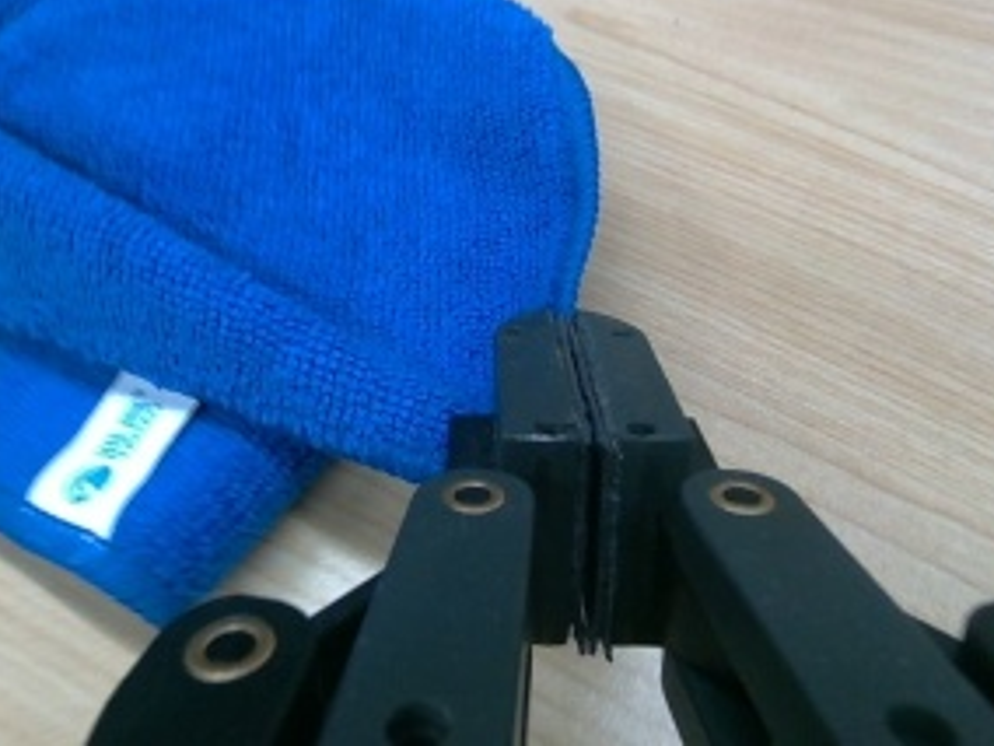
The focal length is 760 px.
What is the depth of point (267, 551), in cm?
12.7
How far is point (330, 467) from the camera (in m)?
0.142
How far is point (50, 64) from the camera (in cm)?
15.7
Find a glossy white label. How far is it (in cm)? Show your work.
Position in the image: (110, 450)
Edges: (63, 521), (152, 387)
Apparent size = sqrt((152 - 63)^2 + (521 - 387)^2) = 161 px
Actual size: about 2.4 cm
Depth = focal length * actual size / apparent size = 760 * 2.4 / 161 = 11.3 cm
